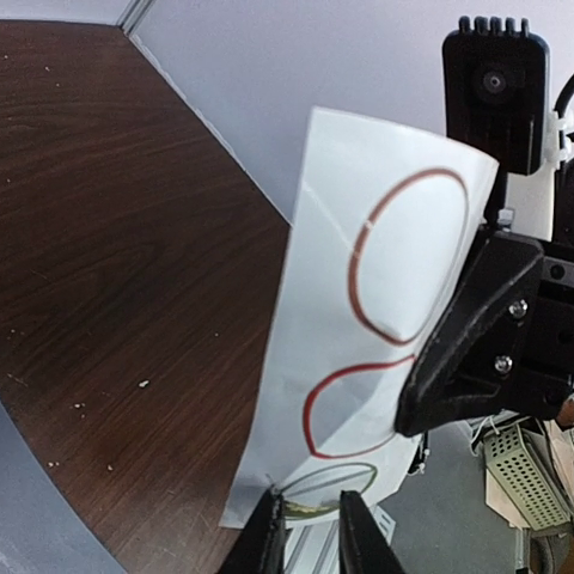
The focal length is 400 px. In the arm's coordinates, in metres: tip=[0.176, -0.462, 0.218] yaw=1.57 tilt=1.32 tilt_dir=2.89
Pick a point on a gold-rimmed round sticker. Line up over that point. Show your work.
Gold-rimmed round sticker: pixel (328, 484)
Going straight down, the gripper lands at: (312, 507)
Offset right in the picture ≈ -0.002 m
Offset up in the picture ≈ 0.005 m
Picture right, in the arm's axes = (cos(yaw), sin(yaw)) = (cos(1.57), sin(1.57)) = (0.001, 1.000)
Picture up, in the arm's axes = (-sin(yaw), cos(yaw)) = (-1.000, 0.001)
Move = offset right * picture right + offset up * picture up = -0.002 * (0.001, 1.000) + 0.005 * (-1.000, 0.001) = (-0.005, -0.002) m
New position = tip + move = (0.176, -0.462) + (-0.005, -0.002) = (0.171, -0.464) m
Length of the move = sqrt((-0.005)^2 + (-0.002)^2) = 0.005 m
Already lined up (within 0.02 m)? 0.005 < 0.02, so yes
